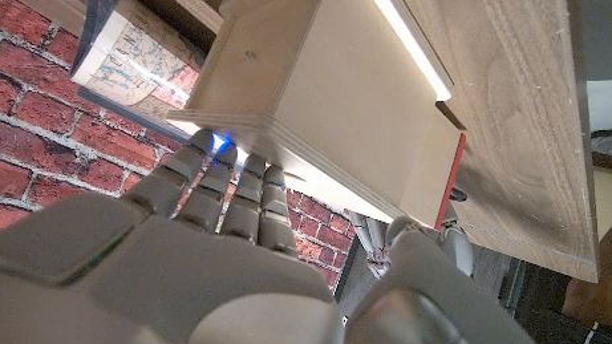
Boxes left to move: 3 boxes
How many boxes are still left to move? There are 3 boxes left to move.
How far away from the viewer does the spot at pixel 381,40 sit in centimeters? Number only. 16
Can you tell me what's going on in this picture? Grey robotic hands are at a light wooden box-like object, with a red brick wall and a map-like print behind it.
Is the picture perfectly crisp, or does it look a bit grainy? A bit grainy.
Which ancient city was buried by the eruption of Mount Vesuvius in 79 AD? Pompeii was buried by that eruption.
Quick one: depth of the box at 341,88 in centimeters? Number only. 14
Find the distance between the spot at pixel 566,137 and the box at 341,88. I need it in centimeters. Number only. 20
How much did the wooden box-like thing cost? I can't tell from a photo.
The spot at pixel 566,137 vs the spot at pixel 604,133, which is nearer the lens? spot at pixel 566,137
